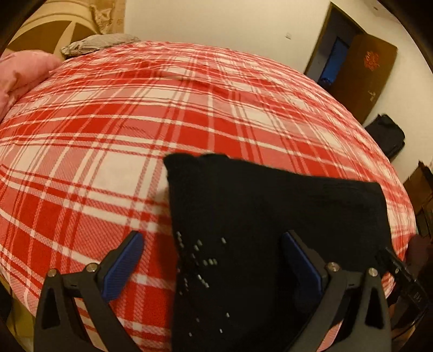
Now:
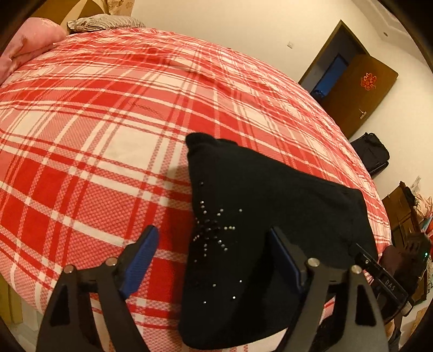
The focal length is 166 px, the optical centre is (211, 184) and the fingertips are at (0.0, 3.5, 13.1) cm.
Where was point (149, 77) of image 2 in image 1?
[139, 93]
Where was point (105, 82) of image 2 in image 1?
[95, 106]
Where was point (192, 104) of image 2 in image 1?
[183, 115]
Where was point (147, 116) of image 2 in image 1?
[135, 137]
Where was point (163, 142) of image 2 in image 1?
[150, 163]
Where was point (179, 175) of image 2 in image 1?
[167, 198]
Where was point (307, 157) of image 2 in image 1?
[319, 153]
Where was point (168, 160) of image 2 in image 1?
[155, 183]
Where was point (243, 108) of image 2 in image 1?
[242, 110]
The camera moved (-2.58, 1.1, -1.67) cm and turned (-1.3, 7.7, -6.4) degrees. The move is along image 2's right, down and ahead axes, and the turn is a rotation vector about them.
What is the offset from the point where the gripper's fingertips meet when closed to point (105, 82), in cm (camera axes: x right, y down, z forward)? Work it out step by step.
Match in image 1: (95, 106)
Lens distortion: noticeable, but triangulation still works here
With the camera's turn undone = (95, 106) rotated by (1.3, -7.7, 6.4) degrees = (68, 77)
Shift in x = 68 - 105 = -37 px
Pixels from centre = 68 - 211 = -143 px
Depth = (focal length * move right - pixels from centre * move ahead) / shift = (166 * (-2.58) - (-143) * (-1.67)) / (-37) = (-428.28 - 238.81) / (-37) = -667.09 / (-37) = 18.0 cm
Right of the camera: about -16.4 cm
Down from the camera: about -15.8 cm
From the fingertips = (right, down, depth) - fingertips = (-16.4, -15.8, 18.0) - (0.0, 3.5, 13.1) = (-16.4, -19.3, 4.9) cm
Would the fingertips close on that exact spot? no
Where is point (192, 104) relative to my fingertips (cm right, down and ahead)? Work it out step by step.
Match in image 1: (183, 115)
Lens distortion: small
With the camera's turn undone = (183, 115) rotated by (1.3, -7.7, 6.4) degrees = (168, 104)
Shift in x = 168 - 192 = -24 px
Pixels from centre = 168 - 211 = -43 px
Depth = (focal length * move right - pixels from centre * move ahead) / shift = (166 * (-2.58) - (-43) * (-1.67)) / (-24) = (-428.28 - 71.81) / (-24) = -500.09 / (-24) = 20.8 cm
Right of the camera: about -2.6 cm
Down from the camera: about -11.0 cm
From the fingertips = (right, down, depth) - fingertips = (-2.6, -11.0, 20.8) - (0.0, 3.5, 13.1) = (-2.6, -14.5, 7.7) cm
Would the fingertips close on that exact spot? no
